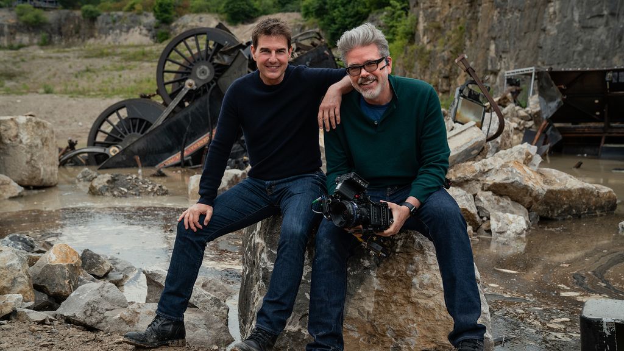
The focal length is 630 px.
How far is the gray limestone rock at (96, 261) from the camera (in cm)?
469.1
